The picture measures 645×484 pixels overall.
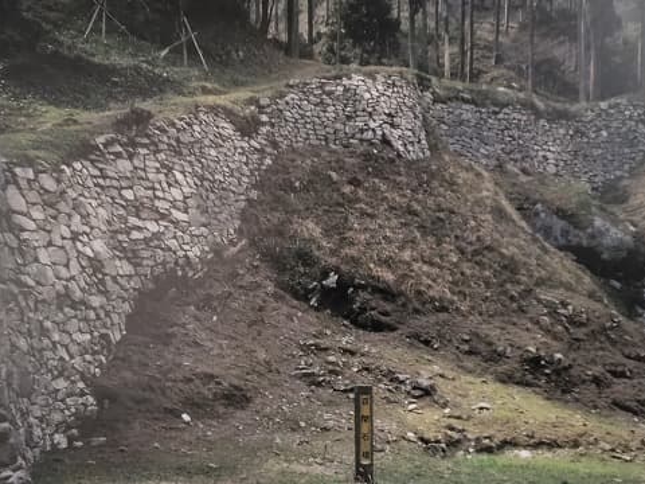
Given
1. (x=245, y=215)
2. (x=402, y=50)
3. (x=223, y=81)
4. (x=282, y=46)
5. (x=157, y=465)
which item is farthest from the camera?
(x=402, y=50)

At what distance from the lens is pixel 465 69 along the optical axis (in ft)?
150

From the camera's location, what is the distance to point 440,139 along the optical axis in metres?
26.8

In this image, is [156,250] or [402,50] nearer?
[156,250]

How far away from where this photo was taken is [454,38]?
188 feet

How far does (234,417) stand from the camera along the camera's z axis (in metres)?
12.7

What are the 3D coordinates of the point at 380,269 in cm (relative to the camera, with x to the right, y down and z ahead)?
(148, 70, 1910)

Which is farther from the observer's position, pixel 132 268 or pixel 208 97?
pixel 208 97

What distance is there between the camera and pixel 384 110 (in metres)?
25.0

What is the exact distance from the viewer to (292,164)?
2134cm

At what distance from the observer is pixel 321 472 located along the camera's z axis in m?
10.9

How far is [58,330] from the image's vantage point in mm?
11844

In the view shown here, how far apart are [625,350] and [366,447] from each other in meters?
12.7

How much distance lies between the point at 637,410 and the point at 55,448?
1326 centimetres

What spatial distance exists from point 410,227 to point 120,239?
9174 mm

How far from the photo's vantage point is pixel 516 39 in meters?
56.1

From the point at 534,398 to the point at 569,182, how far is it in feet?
54.0

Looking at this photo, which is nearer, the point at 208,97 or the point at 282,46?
the point at 208,97

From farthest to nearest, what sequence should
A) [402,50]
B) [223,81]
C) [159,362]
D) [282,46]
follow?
[402,50] → [282,46] → [223,81] → [159,362]

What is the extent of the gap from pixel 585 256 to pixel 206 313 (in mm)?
15401

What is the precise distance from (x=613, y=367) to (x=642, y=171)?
16.4 metres

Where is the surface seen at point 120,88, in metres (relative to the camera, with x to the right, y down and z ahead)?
(-5.83, -4.44, 21.71)

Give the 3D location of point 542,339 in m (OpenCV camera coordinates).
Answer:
(5.49, 2.44, 18.85)
